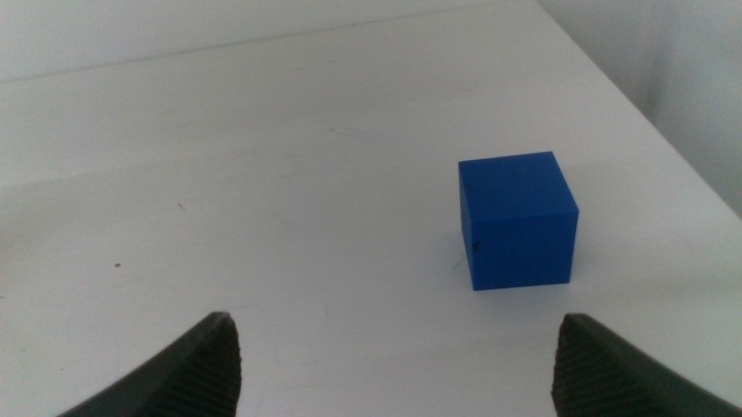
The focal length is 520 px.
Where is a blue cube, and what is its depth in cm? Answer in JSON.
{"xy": [517, 220], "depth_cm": 24.9}
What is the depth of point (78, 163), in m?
0.448
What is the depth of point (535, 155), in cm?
28.1
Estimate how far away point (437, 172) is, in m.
0.369
